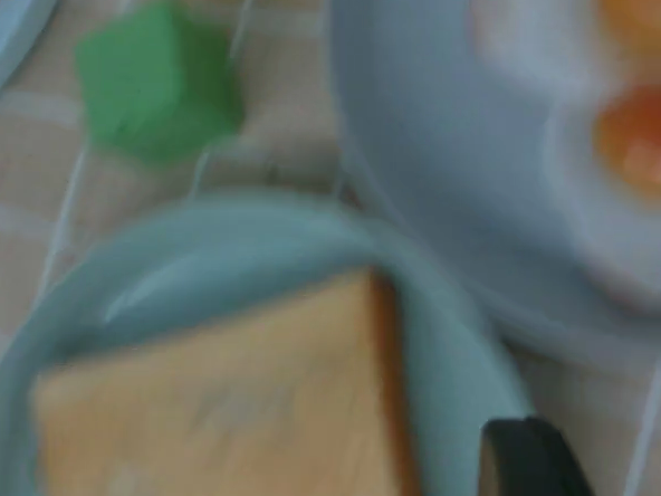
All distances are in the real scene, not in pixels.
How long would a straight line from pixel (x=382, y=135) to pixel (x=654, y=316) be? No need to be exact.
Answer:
3 inches
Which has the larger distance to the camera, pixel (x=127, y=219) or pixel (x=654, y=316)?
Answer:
Pixel (x=127, y=219)
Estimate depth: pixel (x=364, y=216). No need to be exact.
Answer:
11 inches
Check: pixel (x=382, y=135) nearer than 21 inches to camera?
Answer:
Yep
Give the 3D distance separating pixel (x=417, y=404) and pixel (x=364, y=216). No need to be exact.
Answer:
2 inches
